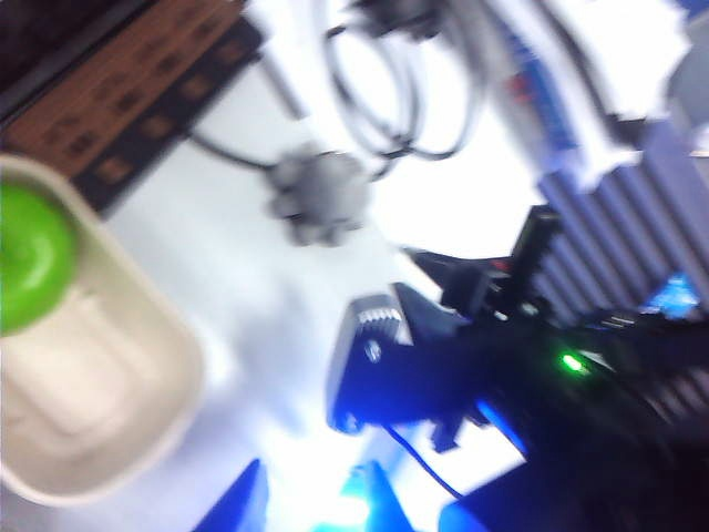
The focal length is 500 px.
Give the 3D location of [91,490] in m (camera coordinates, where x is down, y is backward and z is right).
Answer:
(0.117, -0.264, -0.143)

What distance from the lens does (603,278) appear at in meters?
1.048

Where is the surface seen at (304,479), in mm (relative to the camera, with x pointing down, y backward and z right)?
(161, -382, -45)

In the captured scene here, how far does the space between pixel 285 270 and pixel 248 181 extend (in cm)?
7.8

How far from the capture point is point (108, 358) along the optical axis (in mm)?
322

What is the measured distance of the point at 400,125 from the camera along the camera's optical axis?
521 mm

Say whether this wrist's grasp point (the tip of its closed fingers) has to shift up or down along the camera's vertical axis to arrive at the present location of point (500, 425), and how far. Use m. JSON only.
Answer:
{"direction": "down", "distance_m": 0.042}

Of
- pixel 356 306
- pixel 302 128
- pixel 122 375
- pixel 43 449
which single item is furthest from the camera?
pixel 302 128

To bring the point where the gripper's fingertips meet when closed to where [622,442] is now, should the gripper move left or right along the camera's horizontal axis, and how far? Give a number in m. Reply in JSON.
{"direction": "right", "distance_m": 0.115}

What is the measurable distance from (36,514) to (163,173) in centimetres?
22.9

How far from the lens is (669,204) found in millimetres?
894

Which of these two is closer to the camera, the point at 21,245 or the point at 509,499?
the point at 509,499

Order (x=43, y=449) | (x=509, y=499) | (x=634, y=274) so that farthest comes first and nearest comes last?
(x=634, y=274), (x=43, y=449), (x=509, y=499)

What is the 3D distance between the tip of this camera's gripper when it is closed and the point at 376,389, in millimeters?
145

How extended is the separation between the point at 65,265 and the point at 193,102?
0.484 feet

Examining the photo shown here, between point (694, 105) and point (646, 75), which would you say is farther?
point (694, 105)

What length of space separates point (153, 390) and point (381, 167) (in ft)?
0.945

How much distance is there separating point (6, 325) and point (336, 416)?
6.69 inches

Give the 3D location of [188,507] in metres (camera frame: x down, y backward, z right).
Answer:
(0.158, -0.333, -0.115)

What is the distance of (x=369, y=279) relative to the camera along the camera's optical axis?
18.04 inches

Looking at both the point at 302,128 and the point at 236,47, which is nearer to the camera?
the point at 236,47

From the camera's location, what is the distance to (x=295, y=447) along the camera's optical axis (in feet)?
1.259

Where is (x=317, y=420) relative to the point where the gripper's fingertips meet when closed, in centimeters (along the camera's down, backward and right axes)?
(8.3, -30.4, -2.8)

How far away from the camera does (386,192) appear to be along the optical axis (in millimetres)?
493

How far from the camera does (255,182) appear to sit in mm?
410

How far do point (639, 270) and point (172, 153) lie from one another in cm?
92.4

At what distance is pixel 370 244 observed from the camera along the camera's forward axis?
0.468 m
